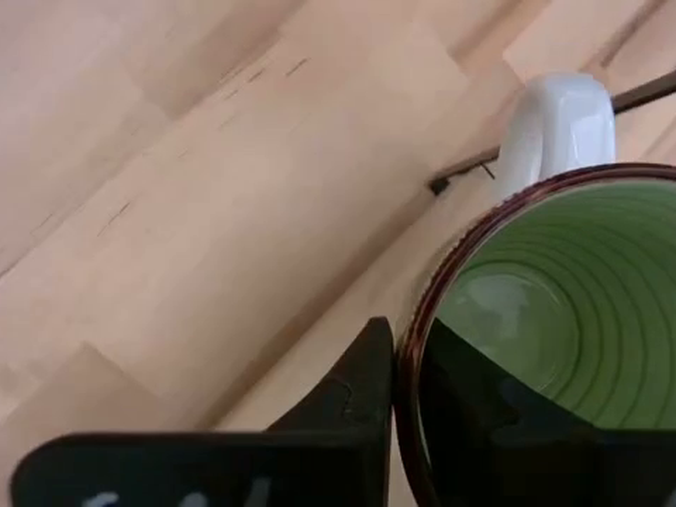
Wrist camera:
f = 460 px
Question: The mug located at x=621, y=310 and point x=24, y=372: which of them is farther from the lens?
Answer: point x=24, y=372

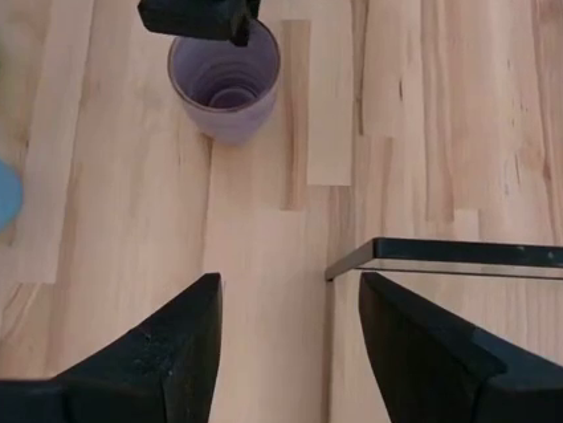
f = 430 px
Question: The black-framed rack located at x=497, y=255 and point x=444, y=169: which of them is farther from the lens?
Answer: point x=444, y=169

